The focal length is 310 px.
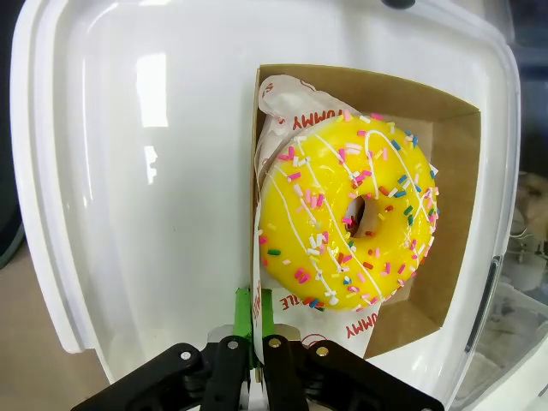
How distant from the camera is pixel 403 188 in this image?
12.1cm

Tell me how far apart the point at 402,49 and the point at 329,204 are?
0.380ft

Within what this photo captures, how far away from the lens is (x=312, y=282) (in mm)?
121

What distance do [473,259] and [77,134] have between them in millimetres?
277

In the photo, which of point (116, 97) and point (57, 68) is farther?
point (116, 97)

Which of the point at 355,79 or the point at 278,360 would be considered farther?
the point at 355,79

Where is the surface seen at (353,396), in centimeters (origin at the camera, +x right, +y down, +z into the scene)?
(2.5, 5.8, 8.3)

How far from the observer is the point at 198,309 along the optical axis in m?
0.149

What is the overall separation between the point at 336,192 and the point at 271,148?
29mm

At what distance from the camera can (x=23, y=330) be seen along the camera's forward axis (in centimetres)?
12.4

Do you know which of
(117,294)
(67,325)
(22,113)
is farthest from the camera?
(117,294)

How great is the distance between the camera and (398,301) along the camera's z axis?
18.6cm

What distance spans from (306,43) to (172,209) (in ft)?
0.334

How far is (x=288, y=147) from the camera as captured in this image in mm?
113

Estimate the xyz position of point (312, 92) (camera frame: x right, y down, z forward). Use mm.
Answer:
(15, -47, 117)

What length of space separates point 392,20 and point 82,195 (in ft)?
0.605

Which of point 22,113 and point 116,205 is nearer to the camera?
point 22,113

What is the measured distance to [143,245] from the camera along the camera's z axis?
0.437ft

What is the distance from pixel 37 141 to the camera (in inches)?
3.57

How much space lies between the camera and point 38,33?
3.11 inches

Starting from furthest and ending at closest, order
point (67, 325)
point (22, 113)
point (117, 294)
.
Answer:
1. point (117, 294)
2. point (67, 325)
3. point (22, 113)

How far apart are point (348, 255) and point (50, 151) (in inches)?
4.89

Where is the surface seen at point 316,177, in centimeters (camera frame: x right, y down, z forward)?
(1.5, -1.2, 10.9)
